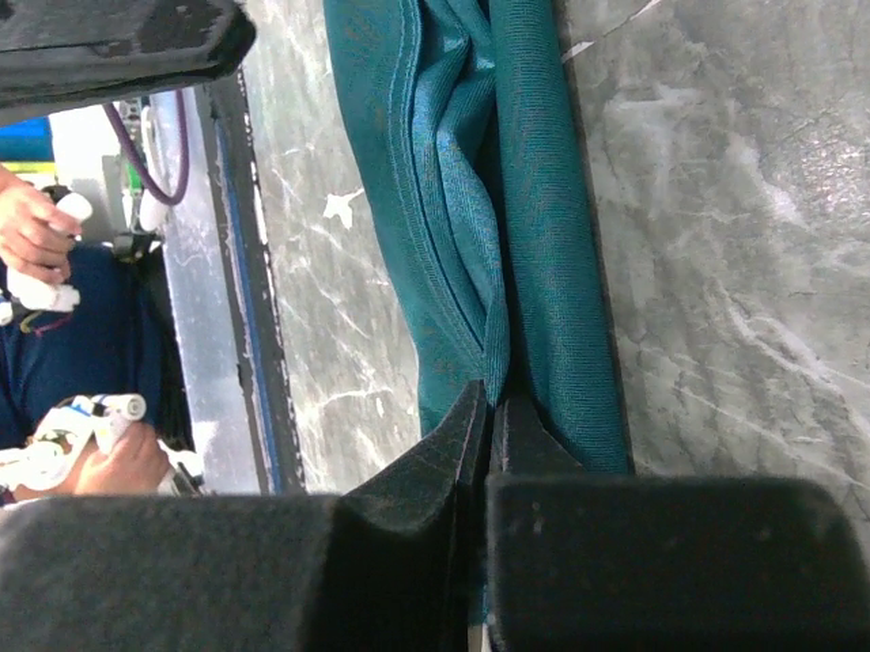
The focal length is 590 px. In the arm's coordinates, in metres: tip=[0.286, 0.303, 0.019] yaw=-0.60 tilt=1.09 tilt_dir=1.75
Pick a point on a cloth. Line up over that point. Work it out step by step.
Cloth: at (445, 64)
Going straight down, the gripper lands at: (525, 391)
Error right in the picture ≈ -0.012 m
Error up in the picture ≈ 0.080 m
Picture right, in the arm's axes = (cos(yaw), sin(yaw)) = (cos(-0.60), sin(-0.60)) = (0.825, -0.565)
Picture up, in the arm's axes = (-sin(yaw), cos(yaw)) = (0.565, 0.825)
Move = error right × picture right + error up × picture up = -0.012 × (0.825, -0.565) + 0.080 × (0.565, 0.825) = (0.035, 0.073) m
Target = tip + move = (0.286, 0.303) + (0.035, 0.073) = (0.321, 0.376) m
Length of the move = √(0.035² + 0.073²) = 0.081 m
Lined up before the move (within 0.02 m)? 0.081 ≥ 0.02, so no
